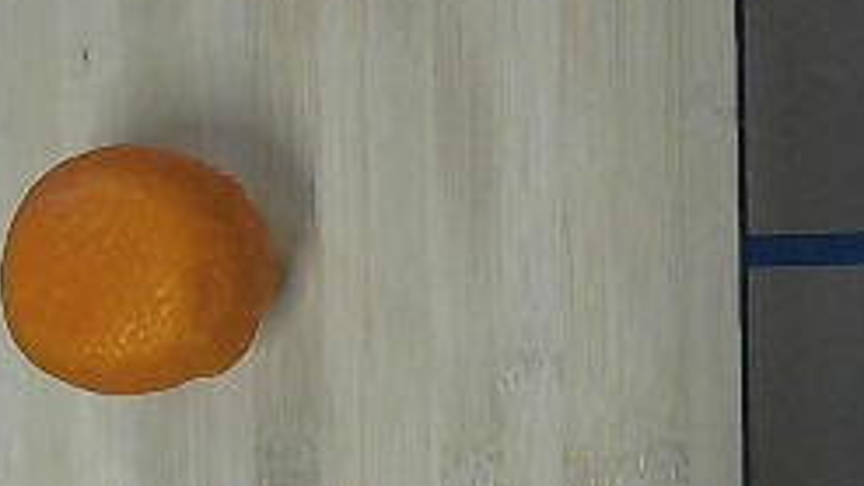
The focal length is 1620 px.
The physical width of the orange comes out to 7.6 centimeters.
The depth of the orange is 44.1 centimeters.
